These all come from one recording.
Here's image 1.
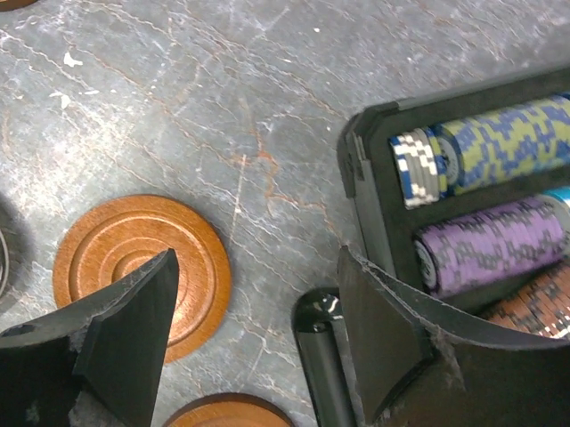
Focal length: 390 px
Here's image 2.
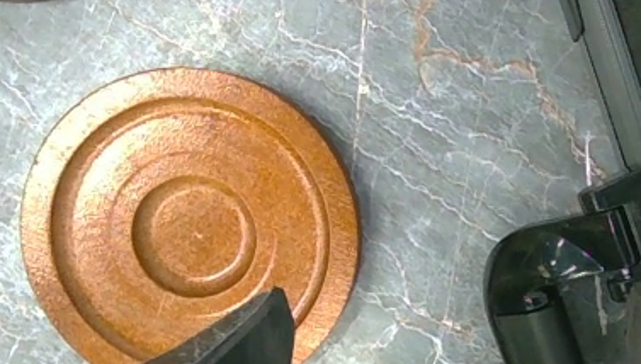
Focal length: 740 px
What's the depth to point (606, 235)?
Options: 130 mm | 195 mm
195 mm
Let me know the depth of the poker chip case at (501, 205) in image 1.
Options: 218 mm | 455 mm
218 mm
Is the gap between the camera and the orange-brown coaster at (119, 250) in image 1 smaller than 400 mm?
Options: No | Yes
Yes
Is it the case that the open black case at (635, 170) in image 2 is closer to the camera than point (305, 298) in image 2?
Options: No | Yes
Yes
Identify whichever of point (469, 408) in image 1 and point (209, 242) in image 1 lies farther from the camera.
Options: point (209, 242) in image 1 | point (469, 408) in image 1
point (209, 242) in image 1
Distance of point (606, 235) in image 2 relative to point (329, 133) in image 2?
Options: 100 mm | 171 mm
100 mm
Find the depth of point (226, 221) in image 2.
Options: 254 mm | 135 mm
254 mm
